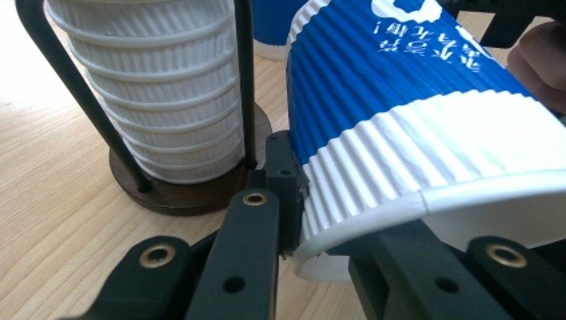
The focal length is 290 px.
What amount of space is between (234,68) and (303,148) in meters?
0.064

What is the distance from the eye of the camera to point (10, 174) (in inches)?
7.29

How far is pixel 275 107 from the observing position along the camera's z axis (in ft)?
0.769

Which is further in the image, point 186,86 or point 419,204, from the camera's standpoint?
point 186,86

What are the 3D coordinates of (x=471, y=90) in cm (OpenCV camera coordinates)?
(4.6, -1.7, 7.0)

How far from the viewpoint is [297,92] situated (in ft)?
0.338

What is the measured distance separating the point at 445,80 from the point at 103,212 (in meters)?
0.186

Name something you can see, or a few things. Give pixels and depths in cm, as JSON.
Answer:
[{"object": "cup", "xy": [415, 120], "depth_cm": 7.0}]

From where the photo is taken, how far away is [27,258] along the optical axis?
0.508 feet

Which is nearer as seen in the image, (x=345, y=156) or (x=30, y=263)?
(x=345, y=156)

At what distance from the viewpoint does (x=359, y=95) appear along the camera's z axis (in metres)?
0.080

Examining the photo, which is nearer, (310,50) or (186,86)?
(310,50)

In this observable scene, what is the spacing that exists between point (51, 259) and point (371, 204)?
17.6cm

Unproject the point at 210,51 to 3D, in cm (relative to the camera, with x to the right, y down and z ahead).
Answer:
(-2.9, -4.4, 11.7)

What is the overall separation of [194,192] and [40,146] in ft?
0.401

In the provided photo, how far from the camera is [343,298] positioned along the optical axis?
5.93 inches

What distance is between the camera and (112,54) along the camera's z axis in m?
0.106

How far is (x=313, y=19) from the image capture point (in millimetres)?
104
